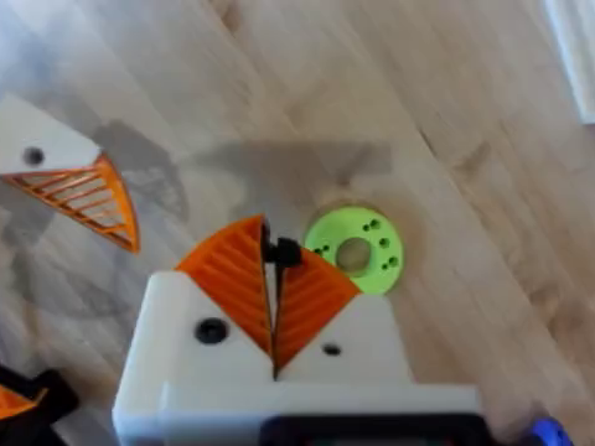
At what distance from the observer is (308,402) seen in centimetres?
10.8

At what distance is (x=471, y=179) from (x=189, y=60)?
27.6 cm

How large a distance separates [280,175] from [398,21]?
0.168 m

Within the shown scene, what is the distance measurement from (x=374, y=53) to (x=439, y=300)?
0.237 meters

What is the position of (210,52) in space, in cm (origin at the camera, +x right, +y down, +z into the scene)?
(-7.5, -14.6, 38.1)

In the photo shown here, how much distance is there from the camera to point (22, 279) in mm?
391

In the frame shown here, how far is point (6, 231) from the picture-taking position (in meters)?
0.382

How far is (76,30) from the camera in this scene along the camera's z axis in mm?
364

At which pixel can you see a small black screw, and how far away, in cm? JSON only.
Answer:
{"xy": [283, 253], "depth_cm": 17.7}

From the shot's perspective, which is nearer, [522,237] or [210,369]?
[210,369]

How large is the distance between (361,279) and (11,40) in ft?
1.182

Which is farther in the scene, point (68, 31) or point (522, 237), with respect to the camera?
point (522, 237)

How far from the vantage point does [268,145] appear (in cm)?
40.0

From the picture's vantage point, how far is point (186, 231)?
403 millimetres

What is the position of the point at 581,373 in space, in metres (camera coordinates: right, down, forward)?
(0.284, 0.151, 0.478)

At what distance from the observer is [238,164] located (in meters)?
0.399

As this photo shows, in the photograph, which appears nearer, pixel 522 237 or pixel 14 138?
pixel 14 138

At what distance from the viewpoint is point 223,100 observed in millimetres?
389
